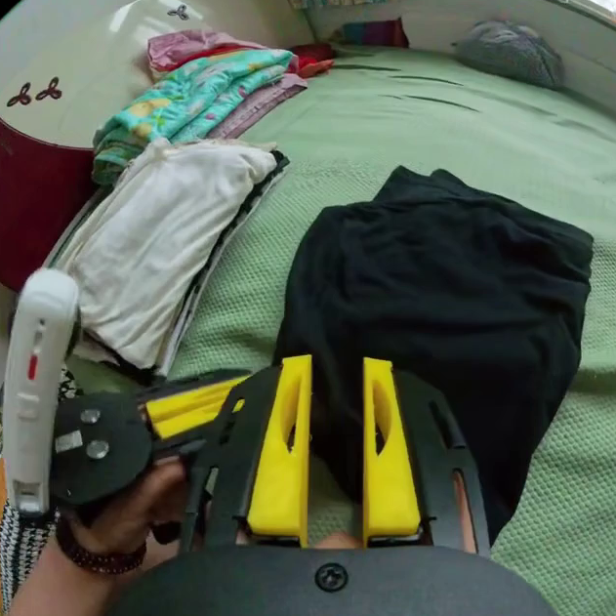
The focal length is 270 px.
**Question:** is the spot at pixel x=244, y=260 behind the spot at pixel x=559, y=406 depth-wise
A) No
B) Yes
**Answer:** B) Yes

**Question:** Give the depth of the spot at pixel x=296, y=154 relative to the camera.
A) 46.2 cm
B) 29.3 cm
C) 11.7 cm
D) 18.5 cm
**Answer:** A) 46.2 cm

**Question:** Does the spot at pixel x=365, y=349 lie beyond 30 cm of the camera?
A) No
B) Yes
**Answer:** A) No

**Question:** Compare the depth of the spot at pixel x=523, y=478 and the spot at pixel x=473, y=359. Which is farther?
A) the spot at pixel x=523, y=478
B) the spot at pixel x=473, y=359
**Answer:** B) the spot at pixel x=473, y=359

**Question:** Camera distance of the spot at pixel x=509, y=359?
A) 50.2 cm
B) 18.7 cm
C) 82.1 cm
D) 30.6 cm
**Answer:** B) 18.7 cm

